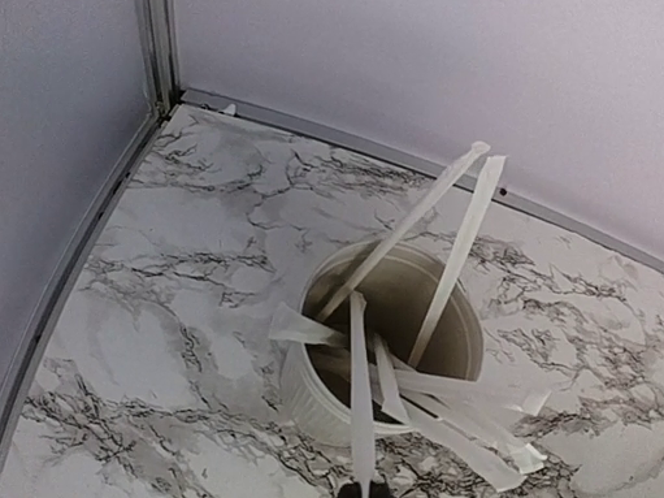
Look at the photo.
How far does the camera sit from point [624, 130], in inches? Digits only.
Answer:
15.0
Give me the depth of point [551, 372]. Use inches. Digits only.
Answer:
15.4
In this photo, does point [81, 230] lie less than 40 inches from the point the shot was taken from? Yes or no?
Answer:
yes
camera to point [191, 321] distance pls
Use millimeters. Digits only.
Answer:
361
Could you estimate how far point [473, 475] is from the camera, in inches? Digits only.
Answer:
13.1
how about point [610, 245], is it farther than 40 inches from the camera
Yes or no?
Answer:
no
